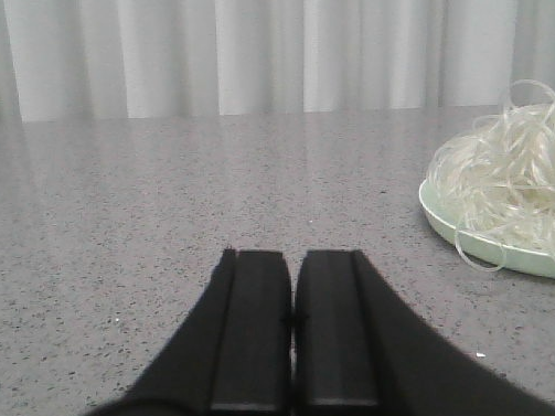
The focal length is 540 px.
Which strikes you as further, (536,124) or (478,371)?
(536,124)

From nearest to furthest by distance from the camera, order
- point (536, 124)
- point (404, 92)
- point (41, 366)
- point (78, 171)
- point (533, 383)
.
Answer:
point (533, 383) < point (41, 366) < point (536, 124) < point (78, 171) < point (404, 92)

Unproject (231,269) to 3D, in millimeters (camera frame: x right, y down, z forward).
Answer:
(-9, 12, 108)

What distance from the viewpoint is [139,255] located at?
1.263ft

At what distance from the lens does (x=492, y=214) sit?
0.367 meters

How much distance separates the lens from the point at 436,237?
0.388 m

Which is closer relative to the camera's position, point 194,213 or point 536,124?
point 536,124

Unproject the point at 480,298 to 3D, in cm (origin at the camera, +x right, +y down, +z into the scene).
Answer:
(11.7, 5.2, 31.4)

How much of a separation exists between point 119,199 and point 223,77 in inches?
13.34

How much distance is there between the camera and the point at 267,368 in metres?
0.081

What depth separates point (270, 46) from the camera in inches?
30.53

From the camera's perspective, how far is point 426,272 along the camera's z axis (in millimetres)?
345

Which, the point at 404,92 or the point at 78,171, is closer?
the point at 78,171

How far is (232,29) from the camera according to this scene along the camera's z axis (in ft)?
2.451

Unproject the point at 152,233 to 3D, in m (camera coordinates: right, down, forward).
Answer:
(-0.095, 0.019, 0.419)

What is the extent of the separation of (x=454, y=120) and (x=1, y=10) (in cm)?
64.9

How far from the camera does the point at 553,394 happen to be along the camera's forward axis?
0.244 m

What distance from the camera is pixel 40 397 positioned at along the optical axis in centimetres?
25.9

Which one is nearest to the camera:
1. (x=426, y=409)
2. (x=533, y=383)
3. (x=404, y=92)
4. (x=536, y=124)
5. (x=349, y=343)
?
(x=426, y=409)

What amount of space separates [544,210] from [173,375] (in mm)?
333

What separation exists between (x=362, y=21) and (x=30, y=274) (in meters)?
0.574

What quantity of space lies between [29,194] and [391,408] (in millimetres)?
504

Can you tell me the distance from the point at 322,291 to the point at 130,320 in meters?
0.233
